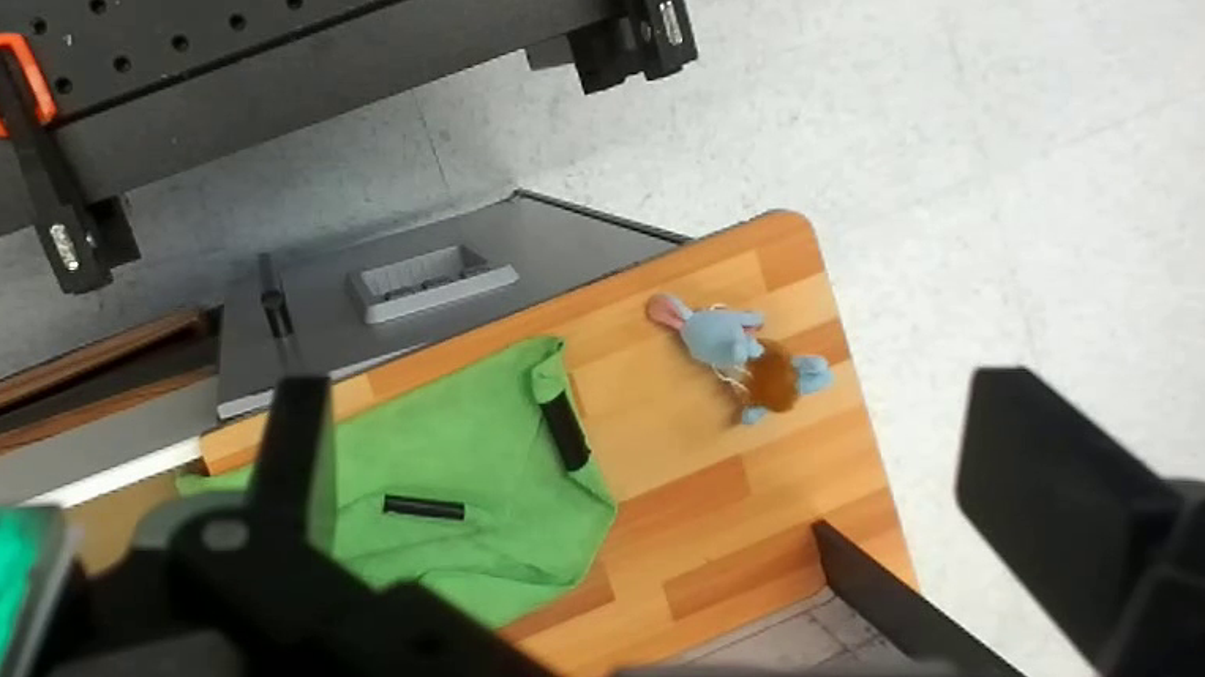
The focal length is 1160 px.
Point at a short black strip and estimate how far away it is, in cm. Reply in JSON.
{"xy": [433, 508], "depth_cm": 68.2}
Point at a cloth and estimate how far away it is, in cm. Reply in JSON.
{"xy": [454, 445], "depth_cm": 68.6}
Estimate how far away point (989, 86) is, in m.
1.329
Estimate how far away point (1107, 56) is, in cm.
134.4
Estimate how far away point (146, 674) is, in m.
0.111
